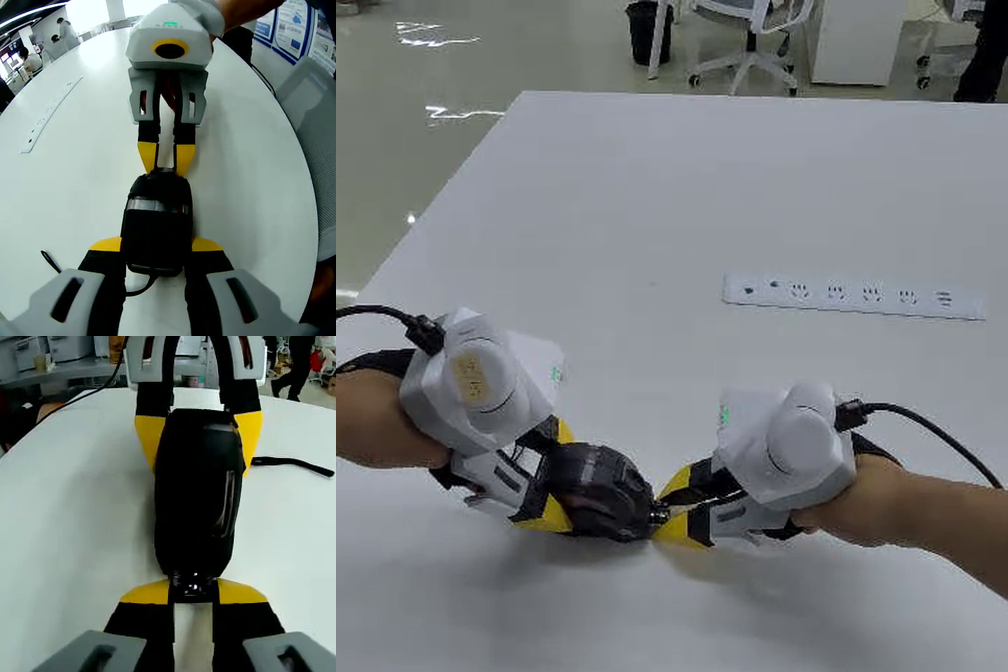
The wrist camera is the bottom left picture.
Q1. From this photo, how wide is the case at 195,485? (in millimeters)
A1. 40 millimeters

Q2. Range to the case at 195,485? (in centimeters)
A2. 10.1 centimeters

